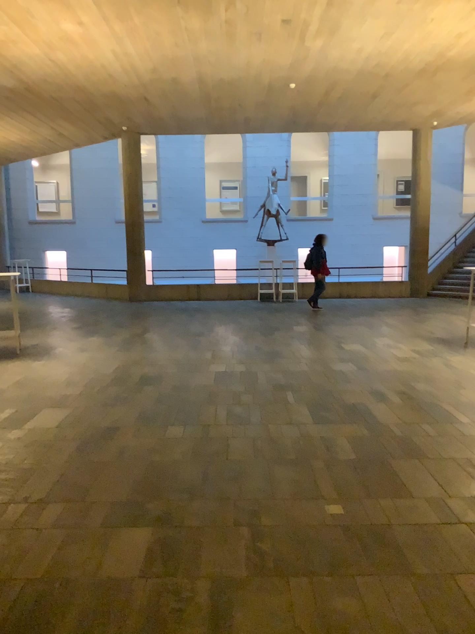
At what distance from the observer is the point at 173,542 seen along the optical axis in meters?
2.72

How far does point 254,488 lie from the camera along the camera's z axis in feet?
10.9

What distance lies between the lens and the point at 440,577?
2434 mm

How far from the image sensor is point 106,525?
2.90 metres

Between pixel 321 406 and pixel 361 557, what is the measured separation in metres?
2.41

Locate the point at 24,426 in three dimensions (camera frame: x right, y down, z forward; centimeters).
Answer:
(-183, 100, 454)

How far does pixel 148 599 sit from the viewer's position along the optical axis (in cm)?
230

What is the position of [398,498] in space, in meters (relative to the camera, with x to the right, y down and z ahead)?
(0.98, 1.14, 3.19)

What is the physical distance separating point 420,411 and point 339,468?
1.56 meters

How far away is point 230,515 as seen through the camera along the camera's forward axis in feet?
9.84

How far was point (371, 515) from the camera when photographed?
9.80ft

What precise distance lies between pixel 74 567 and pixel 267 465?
5.00 feet

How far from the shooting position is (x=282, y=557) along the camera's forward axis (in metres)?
2.59

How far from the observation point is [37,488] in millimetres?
3387

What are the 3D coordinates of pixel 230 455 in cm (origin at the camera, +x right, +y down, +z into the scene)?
(-5, 107, 386)
